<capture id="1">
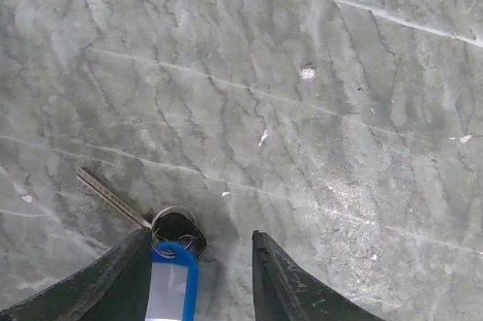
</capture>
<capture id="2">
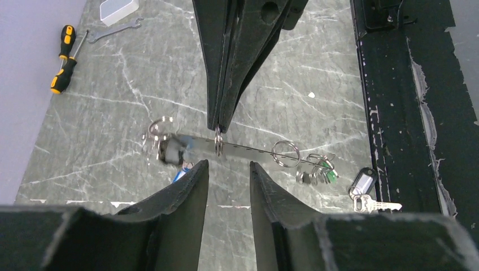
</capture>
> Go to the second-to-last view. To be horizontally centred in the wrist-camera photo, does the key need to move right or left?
Right.
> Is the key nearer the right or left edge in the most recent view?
Right.
